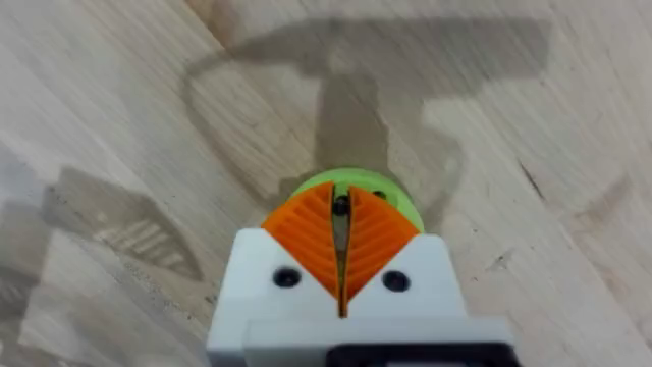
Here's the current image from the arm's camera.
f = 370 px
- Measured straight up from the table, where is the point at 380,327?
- 14.2 cm
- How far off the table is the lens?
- 21.3 cm
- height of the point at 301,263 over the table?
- 10.8 cm
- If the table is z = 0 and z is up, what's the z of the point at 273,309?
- 12.8 cm
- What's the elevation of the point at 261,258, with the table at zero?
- 10.8 cm
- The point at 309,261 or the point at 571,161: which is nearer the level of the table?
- The point at 571,161
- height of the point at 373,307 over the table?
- 12.8 cm
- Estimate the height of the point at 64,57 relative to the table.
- 0.0 cm
